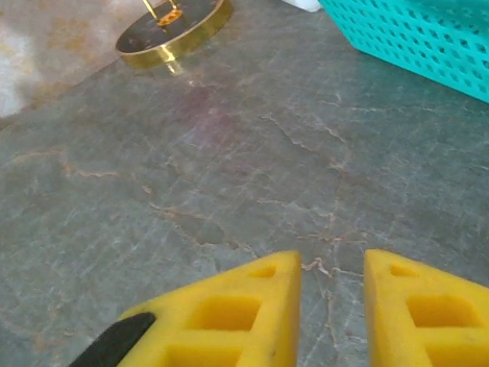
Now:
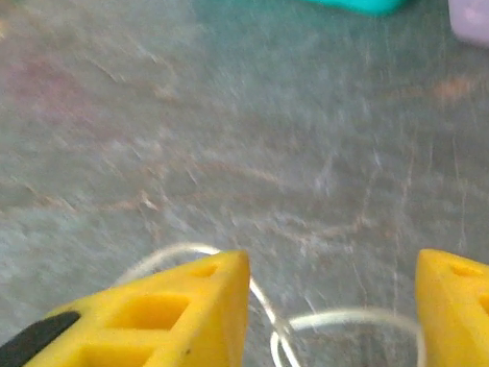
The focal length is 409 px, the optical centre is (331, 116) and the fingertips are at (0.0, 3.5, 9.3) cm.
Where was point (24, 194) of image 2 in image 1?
[217, 233]
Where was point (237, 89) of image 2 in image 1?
[407, 177]
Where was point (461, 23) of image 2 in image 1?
out of view
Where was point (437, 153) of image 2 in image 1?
out of view
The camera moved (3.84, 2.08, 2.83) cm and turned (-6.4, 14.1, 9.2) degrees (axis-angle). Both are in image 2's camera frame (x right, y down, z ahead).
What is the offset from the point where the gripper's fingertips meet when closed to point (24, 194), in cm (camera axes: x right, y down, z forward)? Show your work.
Same point in image 1: (217, 233)
Lens distortion: small
Corrected for the turn = (217, 233) rotated by (6.4, -14.1, -9.2) degrees = (123, 220)
Parallax in x = 123 − 24 = 99 px
Pixels from centre = 123 − 331 = -208 px
Depth = (focal length × move right − pixels from centre × move ahead) ÷ parallax = (409 × 3.84 − (-208) × 2.83) ÷ 99 = (1570.56 − (-588.64)) ÷ 99 = 2159.2 ÷ 99 = 21.8 cm
Right of the camera ≈ -16.6 cm
Down from the camera ≈ 4.2 cm
Offset = (right, down, depth) − fingertips = (-16.6, 4.2, 21.8) − (0.0, 3.5, 9.3) = (-16.6, 0.7, 12.5) cm
Between the fingers? no
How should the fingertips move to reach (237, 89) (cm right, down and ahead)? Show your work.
Same point in image 1: (407, 177)
Lens distortion: small
Corrected for the turn = (407, 177) rotated by (6.4, -14.1, -9.2) degrees = (310, 126)
Parallax in x = 310 − 237 = 73 px
Pixels from centre = 310 − 331 = -21 px
Depth = (focal length × move right − pixels from centre × move ahead) ÷ parallax = (409 × 3.84 − (-21) × 2.83) ÷ 73 = (1570.56 − (-59.43)) ÷ 73 = 1629.99 ÷ 73 = 22.3 cm
Right of the camera = (x − centre x) × depth ÷ focal length = (237 − 331) × 22.3 ÷ 409 = -5.1 cm
Down from the camera = (y − centre y) × depth ÷ focal length = (89 − 116) × 22.3 ÷ 409 = -1.5 cm
Offset = (right, down, depth) − fingertips = (-5.1, -1.5, 22.3) − (0.0, 3.5, 9.3) = (-5.1, -5.0, 13.0) cm
Between the fingers? no
